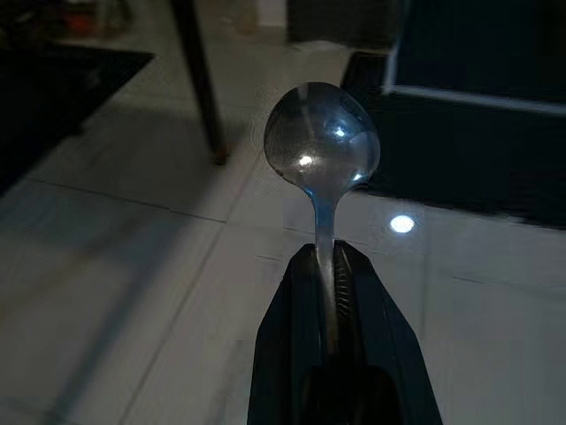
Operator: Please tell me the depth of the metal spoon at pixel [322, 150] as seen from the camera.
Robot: 11.8 cm
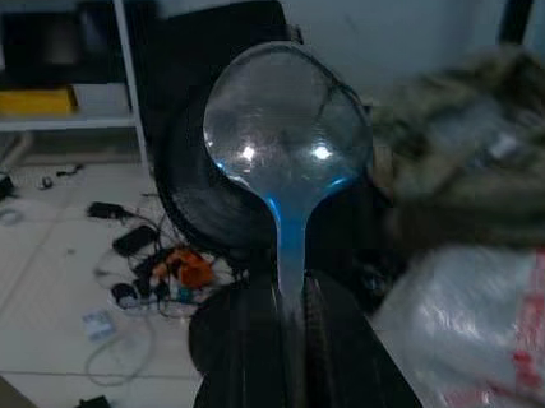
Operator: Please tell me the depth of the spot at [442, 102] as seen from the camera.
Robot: 105.1 cm
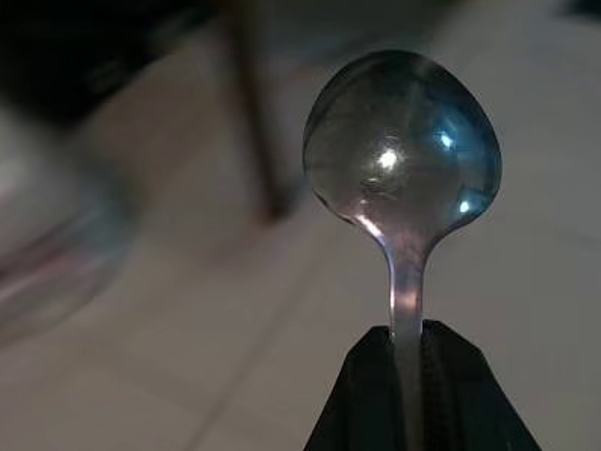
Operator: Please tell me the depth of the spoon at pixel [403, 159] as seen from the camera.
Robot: 12.2 cm
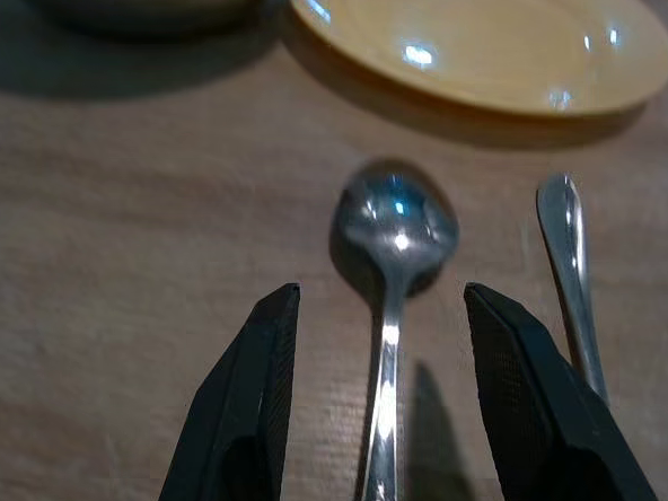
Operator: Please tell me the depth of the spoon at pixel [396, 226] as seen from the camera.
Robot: 13.1 cm
